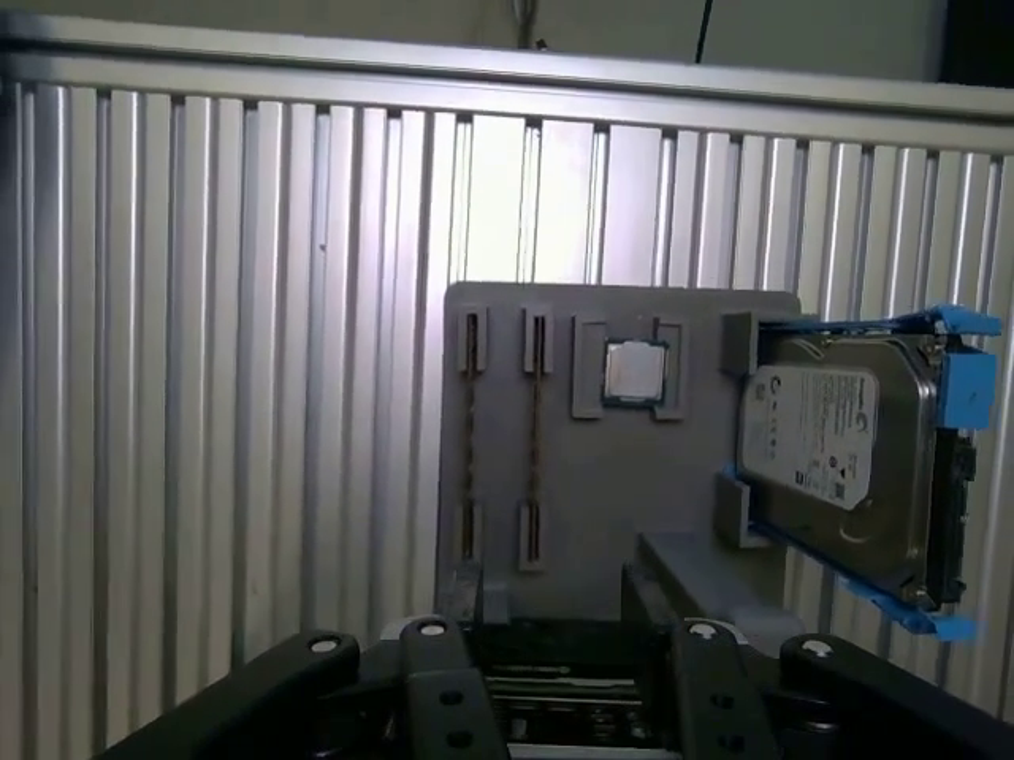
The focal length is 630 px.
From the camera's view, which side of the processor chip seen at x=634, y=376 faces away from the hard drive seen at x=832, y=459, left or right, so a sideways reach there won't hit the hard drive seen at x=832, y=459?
Left
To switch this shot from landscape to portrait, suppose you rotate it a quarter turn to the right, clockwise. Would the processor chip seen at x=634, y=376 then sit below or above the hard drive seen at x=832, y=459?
Above
